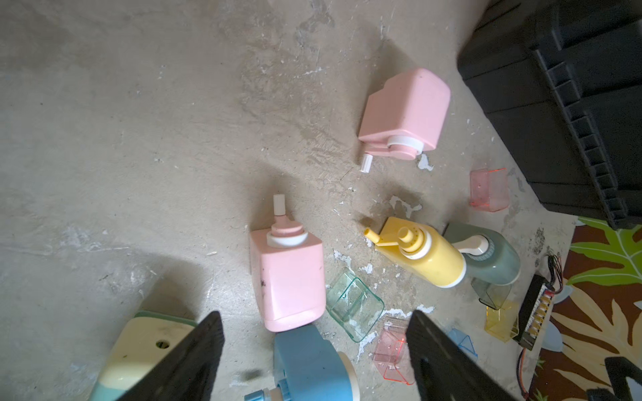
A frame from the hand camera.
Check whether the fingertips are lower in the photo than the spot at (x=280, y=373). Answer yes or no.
no
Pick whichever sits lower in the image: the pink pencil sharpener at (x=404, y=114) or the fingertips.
the fingertips
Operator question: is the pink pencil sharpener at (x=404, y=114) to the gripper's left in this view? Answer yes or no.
no
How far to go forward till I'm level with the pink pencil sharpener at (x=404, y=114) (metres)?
around 0.157 m
